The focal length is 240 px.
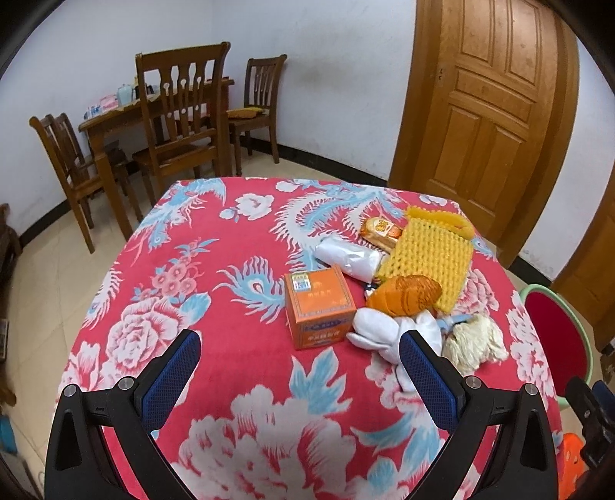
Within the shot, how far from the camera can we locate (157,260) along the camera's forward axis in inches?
9.99

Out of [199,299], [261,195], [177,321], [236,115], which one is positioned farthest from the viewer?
[236,115]

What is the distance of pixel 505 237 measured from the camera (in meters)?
1.134

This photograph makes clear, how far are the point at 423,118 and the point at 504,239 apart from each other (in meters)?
0.941

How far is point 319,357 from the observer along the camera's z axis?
0.187m

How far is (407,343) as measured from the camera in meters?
0.100

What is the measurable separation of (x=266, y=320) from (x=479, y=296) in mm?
260

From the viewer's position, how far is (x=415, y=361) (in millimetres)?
89

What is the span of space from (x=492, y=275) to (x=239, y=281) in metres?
0.350

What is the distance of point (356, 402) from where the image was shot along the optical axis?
0.159m

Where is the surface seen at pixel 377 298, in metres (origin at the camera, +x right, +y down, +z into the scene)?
(0.058, 0.027, 0.177)

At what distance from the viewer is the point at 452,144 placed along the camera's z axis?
45.71 inches

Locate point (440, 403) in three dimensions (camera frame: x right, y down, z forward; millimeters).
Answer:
(49, 50, 63)

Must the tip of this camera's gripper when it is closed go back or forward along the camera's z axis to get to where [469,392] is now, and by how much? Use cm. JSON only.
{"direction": "back", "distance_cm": 7.4}

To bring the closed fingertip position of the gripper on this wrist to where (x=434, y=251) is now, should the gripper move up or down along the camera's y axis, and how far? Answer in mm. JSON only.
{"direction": "up", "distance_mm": 46}

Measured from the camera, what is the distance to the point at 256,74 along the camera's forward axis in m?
1.437

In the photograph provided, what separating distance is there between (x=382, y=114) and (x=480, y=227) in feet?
3.264

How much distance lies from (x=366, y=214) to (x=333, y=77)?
1458 mm

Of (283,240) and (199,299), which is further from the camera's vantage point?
(283,240)

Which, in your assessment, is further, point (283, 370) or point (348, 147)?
point (348, 147)

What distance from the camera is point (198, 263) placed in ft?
0.838

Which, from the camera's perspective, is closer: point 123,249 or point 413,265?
point 413,265

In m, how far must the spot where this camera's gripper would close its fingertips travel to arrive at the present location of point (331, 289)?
0.051

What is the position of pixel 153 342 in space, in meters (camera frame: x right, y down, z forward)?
(-0.139, 0.074, 0.180)

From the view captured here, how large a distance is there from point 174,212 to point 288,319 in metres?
0.261

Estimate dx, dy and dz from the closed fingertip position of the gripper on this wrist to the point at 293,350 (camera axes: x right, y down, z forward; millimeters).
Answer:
(-7, 38, 61)

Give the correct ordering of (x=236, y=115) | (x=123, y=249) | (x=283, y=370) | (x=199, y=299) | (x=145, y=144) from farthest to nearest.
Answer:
1. (x=145, y=144)
2. (x=236, y=115)
3. (x=123, y=249)
4. (x=199, y=299)
5. (x=283, y=370)
